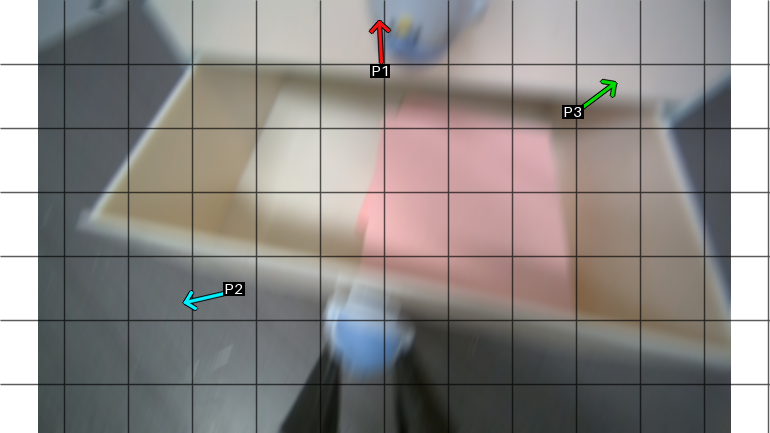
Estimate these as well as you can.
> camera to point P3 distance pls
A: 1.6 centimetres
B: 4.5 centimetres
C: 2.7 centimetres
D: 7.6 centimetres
D: 7.6 centimetres
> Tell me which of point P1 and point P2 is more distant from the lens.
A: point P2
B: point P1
A: point P2
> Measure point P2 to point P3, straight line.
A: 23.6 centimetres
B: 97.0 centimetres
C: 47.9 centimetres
A: 23.6 centimetres
